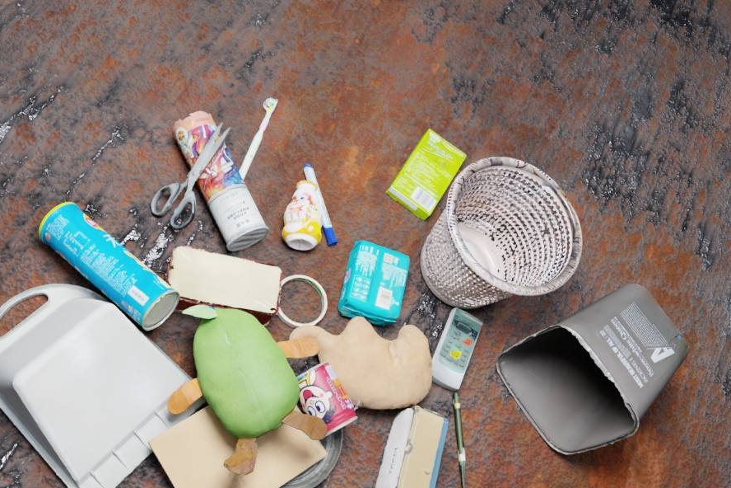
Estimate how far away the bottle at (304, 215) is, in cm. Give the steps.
Edges: (303, 180), (302, 251)
Real size ≈ 11.4 cm
Apparent size = √((303 − 302)² + (251 − 180)²) = 71 px
Focal length ≈ 760 px
Distance = focal length × real size / apparent size = 760 × 11.4 / 71 = 122.0 cm
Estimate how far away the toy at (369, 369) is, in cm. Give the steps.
Edges: (289, 337), (426, 337)
Real size ≈ 20.8 cm
Apparent size = 426 − 289 = 137 px
Distance = focal length × real size / apparent size = 760 × 20.8 / 137 = 115.4 cm
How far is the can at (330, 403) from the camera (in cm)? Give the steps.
Edges: (307, 369), (341, 428)
Real size ≈ 9.8 cm
Apparent size = √((341 − 307)² + (428 − 369)²) = 68 px
Distance = focal length × real size / apparent size = 760 × 9.8 / 68 = 109.5 cm
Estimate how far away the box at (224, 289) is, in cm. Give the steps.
Edges: (167, 275), (279, 293)
Real size ≈ 16.8 cm
Apparent size = √((279 − 167)² + (293 − 275)²) = 113 px
Distance = focal length × real size / apparent size = 760 × 16.8 / 113 = 113.0 cm
